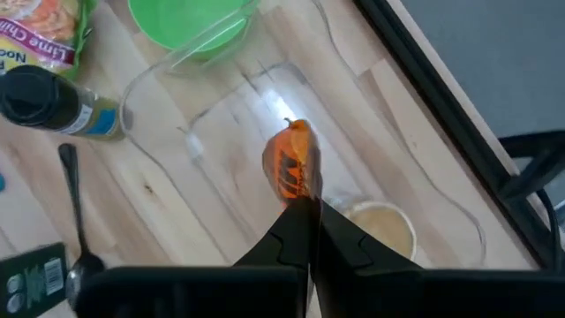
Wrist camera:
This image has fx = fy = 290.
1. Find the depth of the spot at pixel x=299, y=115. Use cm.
Roughly 31.2 cm from the viewpoint.
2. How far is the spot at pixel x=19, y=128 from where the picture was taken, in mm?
Close to 301 mm.
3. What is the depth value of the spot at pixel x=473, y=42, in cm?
The depth is 128.0 cm.
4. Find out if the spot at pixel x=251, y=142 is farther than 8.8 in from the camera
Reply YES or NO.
YES
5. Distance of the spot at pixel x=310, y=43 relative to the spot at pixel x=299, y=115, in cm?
Approximately 8.2 cm.
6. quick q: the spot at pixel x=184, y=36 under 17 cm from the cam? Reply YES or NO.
NO
